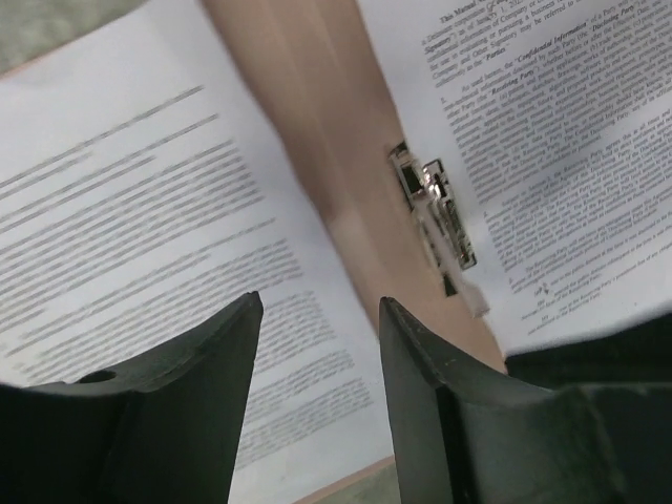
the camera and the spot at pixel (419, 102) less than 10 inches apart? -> Yep.
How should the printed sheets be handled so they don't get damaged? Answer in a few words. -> Gently, without creasing or tearing them
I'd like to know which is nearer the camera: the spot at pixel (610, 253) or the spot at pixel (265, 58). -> spot at pixel (265, 58)
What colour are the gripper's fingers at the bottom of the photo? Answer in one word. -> Black
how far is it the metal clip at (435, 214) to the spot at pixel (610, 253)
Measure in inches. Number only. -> 5.1
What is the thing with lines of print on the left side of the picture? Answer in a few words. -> A sheet of printed paper
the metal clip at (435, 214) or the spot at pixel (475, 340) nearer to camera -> metal clip at (435, 214)
